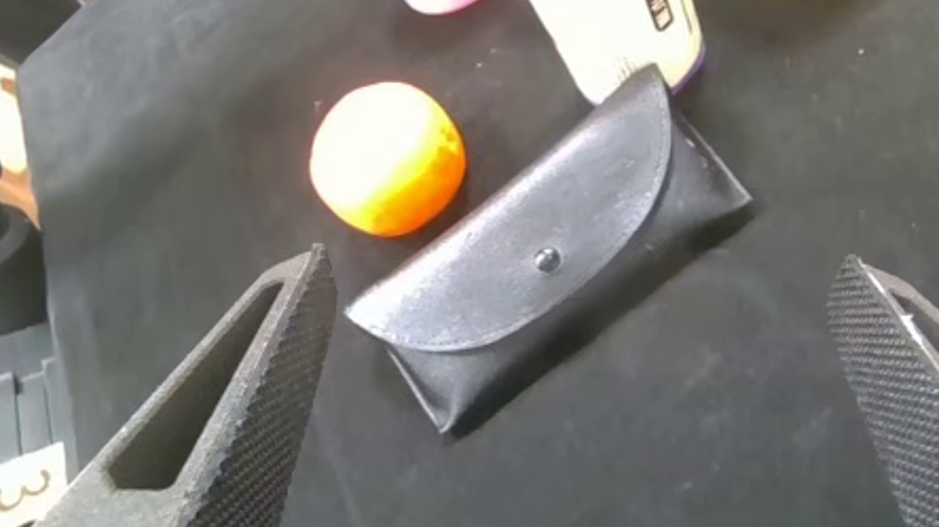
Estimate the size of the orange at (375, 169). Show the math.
Physical size ≈ 7.1 cm
Edges: (334, 211), (438, 106)
Size in the image = √((438 - 334)² + (211 - 106)²) = 148 px
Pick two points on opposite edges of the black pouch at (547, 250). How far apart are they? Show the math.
Physical size ≈ 6.5 cm
Edges: (500, 191), (594, 308)
Size in the image = √((594 - 500)² + (308 - 191)²) = 150 px
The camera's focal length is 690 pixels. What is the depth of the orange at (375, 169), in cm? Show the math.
Depth = focal length × physical size / size in the image = 690 × 7.1 / 148 = 33.1 cm
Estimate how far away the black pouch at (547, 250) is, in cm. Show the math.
Depth = focal length × physical size / size in the image = 690 × 6.5 / 150 = 29.9 cm
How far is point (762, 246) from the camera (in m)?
0.273
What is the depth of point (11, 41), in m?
0.900
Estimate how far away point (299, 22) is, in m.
0.488
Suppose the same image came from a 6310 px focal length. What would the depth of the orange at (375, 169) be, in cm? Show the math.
Depth = focal length × physical size / size in the image = 6310 × 7.1 / 148 = 302.7 cm
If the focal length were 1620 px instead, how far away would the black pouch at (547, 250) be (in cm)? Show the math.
Depth = focal length × physical size / size in the image = 1620 × 6.5 / 150 = 70.2 cm
